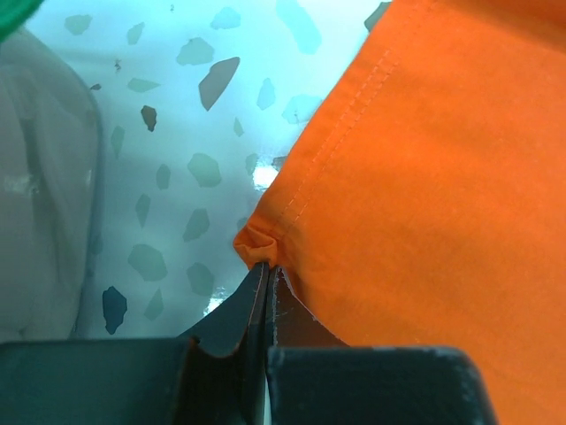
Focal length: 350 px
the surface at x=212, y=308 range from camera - 16 cm.
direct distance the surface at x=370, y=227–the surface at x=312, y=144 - 4 cm.
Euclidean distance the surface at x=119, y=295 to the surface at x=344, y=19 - 16 cm.
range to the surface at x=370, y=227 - 15 cm.
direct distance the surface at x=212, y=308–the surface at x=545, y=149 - 16 cm.
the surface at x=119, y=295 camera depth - 16 cm.
